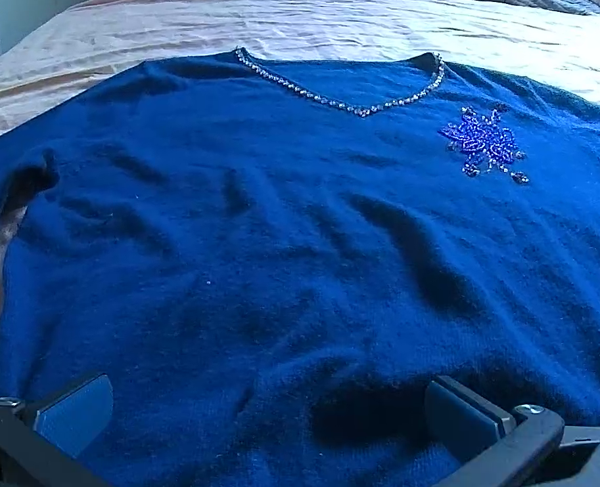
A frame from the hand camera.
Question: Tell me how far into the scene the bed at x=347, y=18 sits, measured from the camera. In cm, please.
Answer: 57.0 centimetres

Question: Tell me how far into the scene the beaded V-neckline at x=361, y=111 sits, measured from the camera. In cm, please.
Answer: 35.3 centimetres

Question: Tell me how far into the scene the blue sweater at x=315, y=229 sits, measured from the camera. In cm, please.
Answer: 24.5 centimetres

